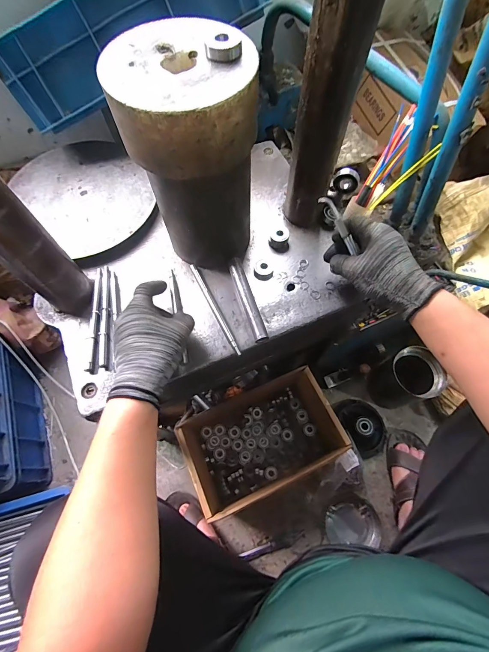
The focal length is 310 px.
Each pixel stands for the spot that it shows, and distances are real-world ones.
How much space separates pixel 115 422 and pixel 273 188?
1.534 feet

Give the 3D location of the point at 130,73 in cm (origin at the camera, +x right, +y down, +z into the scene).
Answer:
(-10.3, -22.7, 28.1)

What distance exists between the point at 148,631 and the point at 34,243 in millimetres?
414

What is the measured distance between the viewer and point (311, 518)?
750mm

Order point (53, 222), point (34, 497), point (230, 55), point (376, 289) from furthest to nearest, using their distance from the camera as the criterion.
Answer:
point (34, 497)
point (53, 222)
point (376, 289)
point (230, 55)

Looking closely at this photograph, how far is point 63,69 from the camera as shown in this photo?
48.2cm

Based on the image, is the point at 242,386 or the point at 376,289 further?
the point at 242,386

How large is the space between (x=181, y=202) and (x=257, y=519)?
72.0cm

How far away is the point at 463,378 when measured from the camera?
1.133 feet

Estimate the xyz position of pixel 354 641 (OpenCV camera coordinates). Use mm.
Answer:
(91, 262, 258)

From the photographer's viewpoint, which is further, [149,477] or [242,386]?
[242,386]

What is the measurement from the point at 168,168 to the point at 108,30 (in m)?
0.351

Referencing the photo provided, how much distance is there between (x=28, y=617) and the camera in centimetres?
25.3

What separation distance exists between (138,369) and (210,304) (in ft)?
0.541

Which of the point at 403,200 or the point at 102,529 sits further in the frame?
the point at 403,200

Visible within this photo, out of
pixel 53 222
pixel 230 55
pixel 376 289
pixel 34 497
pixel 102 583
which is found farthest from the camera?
pixel 34 497

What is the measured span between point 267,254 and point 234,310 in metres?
0.114

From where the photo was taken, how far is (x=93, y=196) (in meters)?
0.537

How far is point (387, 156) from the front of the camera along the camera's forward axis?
52.2 cm

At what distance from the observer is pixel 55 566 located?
10.40 inches

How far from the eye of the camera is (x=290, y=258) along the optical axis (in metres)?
0.502

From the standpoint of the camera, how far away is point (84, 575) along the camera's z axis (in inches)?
10.13

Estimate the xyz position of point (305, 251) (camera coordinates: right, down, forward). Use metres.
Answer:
(0.100, -0.122, 0.508)
